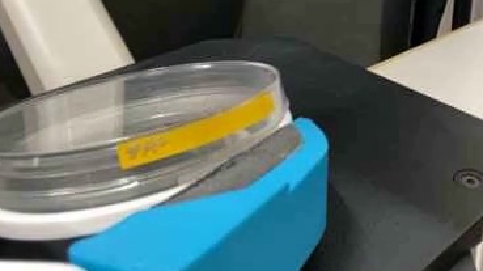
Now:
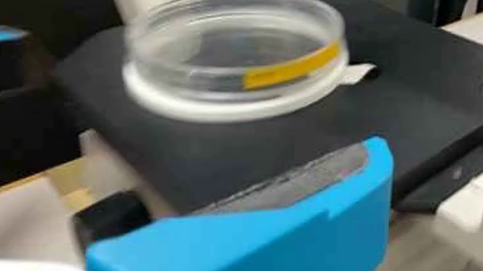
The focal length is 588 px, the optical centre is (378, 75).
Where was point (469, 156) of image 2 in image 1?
out of view
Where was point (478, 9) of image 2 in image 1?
[454, 25]
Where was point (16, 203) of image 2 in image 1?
out of view
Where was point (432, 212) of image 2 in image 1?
out of view
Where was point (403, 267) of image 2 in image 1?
out of view
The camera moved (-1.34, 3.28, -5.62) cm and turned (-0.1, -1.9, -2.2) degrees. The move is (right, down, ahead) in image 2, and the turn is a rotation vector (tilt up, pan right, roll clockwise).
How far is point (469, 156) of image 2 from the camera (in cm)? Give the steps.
Same point in image 1: out of view, so can't triangulate
Depth by eye ≈ 24.1 cm
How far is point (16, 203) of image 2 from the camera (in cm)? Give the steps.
Same point in image 1: out of view, so can't triangulate
Depth by eye ≈ 47.1 cm
